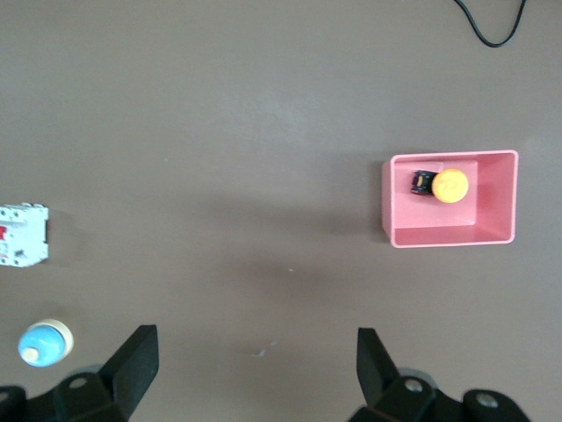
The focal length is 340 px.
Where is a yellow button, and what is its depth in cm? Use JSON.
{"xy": [450, 186], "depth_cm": 38.1}
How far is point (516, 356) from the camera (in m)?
0.493
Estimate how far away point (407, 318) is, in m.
0.489
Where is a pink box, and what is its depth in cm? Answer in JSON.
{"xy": [416, 220], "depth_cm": 46.8}
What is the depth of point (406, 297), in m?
0.485
